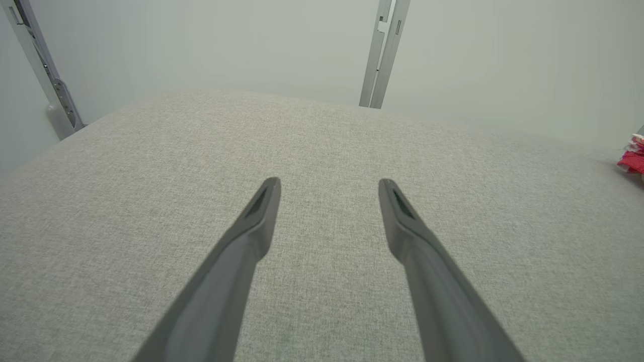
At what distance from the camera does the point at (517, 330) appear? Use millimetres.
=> I'd estimate 168 mm.
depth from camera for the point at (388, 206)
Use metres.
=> Approximately 0.09 m.
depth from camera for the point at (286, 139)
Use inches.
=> 13 in from the camera.
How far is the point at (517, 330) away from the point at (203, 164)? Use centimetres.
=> Best guess: 31 cm.
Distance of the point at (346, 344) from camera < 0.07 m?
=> no
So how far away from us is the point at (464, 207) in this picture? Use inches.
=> Depth: 10 in.
